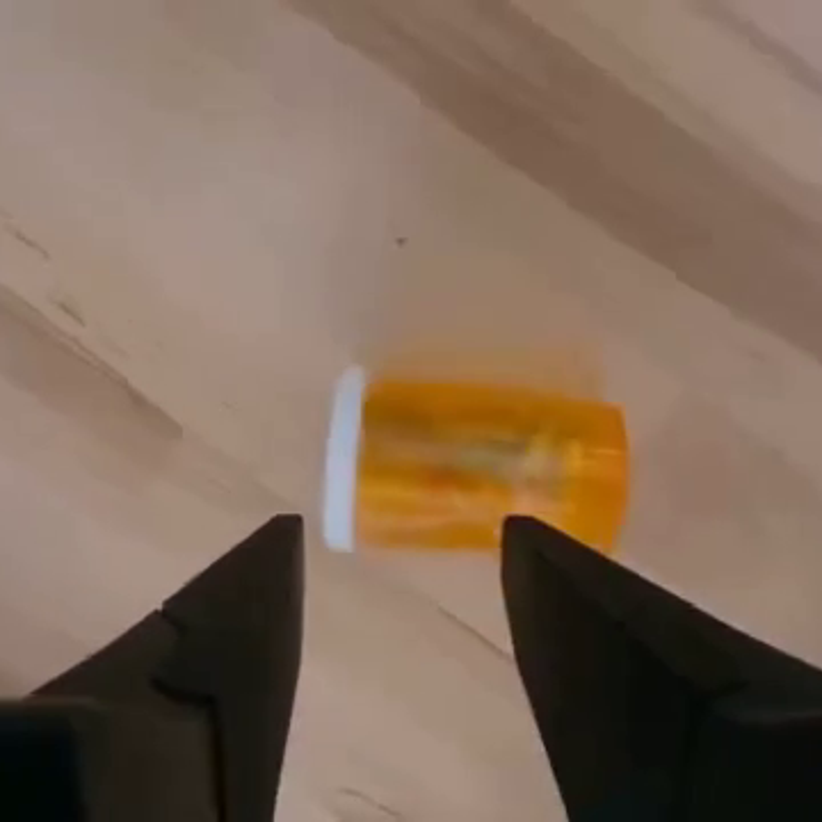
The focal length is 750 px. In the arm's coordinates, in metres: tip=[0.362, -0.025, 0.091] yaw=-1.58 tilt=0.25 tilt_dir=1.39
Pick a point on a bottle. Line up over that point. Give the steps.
Bottle: pixel (478, 466)
Spot straight below the gripper: (455, 413)
Gap right in the picture ≈ 0.006 m
Gap up in the picture ≈ -0.010 m
Picture right, in the arm's axes = (cos(yaw), sin(yaw)) = (cos(-1.58), sin(-1.58)) = (-0.009, -1.000)
Picture up, in the arm's axes = (-sin(yaw), cos(yaw)) = (1.000, -0.009)
Move = gap right * picture right + gap up * picture up = 0.006 * (-0.009, -1.000) + (-0.010) * (1.000, -0.009) = (-0.010, -0.006) m
Target = tip + move = (0.362, -0.025) + (-0.010, -0.006) = (0.352, -0.031) m
Distance to move = sqrt((-0.010)^2 + (-0.006)^2) = 0.012 m
Already lined up (within 0.02 m)? 0.012 < 0.02, so yes
